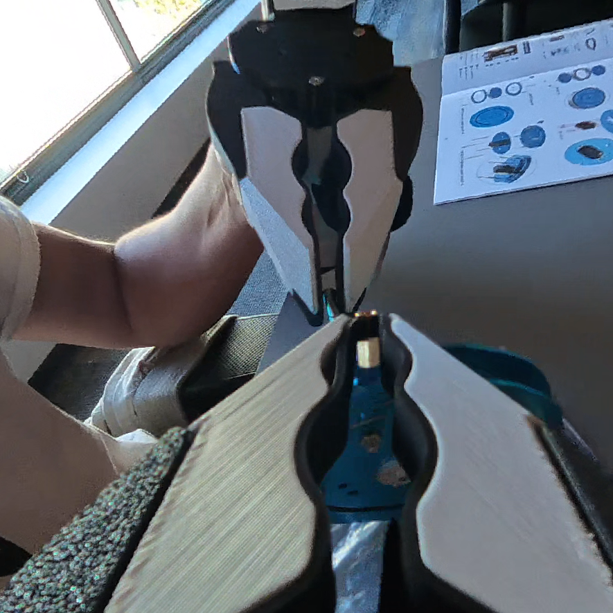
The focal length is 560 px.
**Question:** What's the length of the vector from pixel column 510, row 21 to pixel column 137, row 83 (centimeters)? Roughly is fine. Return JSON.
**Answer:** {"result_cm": 198}

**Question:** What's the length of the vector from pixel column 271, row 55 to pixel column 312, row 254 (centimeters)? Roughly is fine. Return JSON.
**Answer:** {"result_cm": 11}

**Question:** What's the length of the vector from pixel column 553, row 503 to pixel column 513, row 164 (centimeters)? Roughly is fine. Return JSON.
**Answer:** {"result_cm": 42}

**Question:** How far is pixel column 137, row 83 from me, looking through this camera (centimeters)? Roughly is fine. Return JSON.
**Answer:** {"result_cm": 285}

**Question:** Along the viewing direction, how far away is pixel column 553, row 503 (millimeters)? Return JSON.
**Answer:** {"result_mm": 73}

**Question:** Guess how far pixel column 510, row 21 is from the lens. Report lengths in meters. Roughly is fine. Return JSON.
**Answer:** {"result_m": 1.34}

